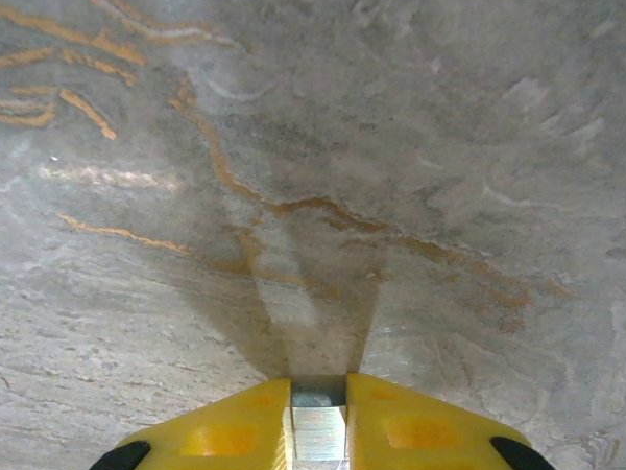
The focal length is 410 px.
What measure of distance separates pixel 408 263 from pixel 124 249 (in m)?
0.050

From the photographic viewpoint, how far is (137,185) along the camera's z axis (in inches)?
2.50

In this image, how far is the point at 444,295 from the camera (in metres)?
0.077

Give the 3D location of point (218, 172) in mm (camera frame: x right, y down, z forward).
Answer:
(-14, -9, 62)

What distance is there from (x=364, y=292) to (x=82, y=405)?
75 mm

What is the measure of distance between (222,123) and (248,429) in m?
0.051

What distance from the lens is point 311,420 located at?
96 mm

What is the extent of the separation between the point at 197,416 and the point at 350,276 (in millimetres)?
37

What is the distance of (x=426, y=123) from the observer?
0.058 metres

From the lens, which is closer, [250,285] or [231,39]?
[231,39]

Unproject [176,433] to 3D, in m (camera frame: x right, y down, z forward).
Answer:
(-0.023, 0.033, 0.067)

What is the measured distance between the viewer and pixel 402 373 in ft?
0.295

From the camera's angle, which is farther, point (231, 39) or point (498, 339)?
point (498, 339)

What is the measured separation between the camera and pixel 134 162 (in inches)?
2.41

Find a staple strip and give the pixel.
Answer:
(319, 433)

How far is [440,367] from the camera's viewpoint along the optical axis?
89mm

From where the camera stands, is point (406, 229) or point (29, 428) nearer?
point (406, 229)

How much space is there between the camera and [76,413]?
9.9 centimetres
